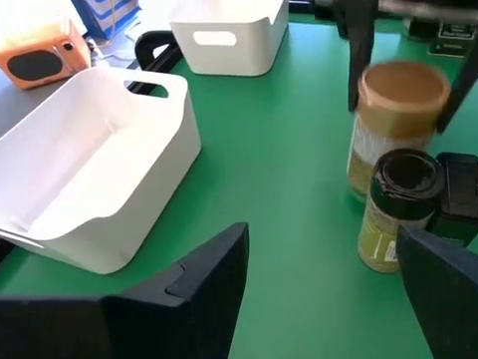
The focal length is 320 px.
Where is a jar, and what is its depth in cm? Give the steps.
Position in the image: (407, 179)
Edges: (366, 204), (430, 218)
Size in pixels = sqrt((430 - 366)^2 + (218 - 204)^2) = 66 px
Actual size ≈ 4.0 cm
Depth = focal length * actual size / size in pixels = 320 * 4.0 / 66 = 19.4 cm
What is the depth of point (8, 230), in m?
0.23
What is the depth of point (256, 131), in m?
0.39
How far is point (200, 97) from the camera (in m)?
0.44
